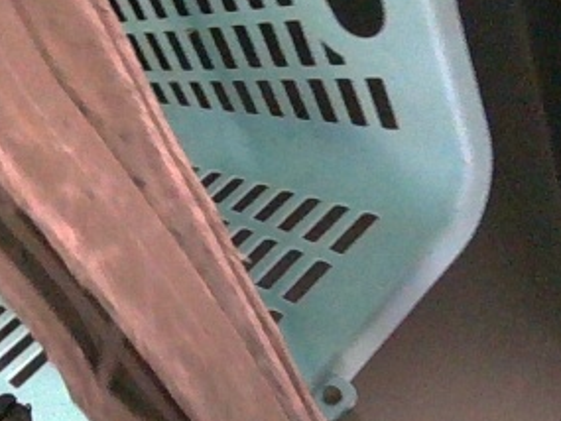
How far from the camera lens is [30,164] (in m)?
0.07

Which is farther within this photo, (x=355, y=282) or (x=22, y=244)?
(x=355, y=282)

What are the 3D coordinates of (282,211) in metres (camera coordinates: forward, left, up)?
(0.354, -0.001, -0.001)

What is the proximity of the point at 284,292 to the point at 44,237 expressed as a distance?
24.8 cm

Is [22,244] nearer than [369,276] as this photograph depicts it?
Yes

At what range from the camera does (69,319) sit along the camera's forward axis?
7.4 cm

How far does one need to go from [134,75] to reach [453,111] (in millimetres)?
227

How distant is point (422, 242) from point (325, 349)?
5.9cm

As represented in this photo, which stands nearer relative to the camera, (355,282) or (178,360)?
(178,360)

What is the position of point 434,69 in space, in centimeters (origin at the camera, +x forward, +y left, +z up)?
(28.7, -5.5, 5.0)

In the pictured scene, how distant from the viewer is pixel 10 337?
0.33m

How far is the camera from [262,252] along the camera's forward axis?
0.34 meters

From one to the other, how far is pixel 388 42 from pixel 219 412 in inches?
9.01

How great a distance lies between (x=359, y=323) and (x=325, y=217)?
0.206ft

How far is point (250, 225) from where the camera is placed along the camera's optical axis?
0.35m

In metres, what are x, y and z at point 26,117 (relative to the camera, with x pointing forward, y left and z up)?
(0.071, 0.023, 0.008)

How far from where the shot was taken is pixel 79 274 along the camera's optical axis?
0.07 metres

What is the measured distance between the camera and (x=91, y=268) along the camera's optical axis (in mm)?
72

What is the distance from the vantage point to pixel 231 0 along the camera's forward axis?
1.063 feet

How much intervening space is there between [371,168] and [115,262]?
0.27 m

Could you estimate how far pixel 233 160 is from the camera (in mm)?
383
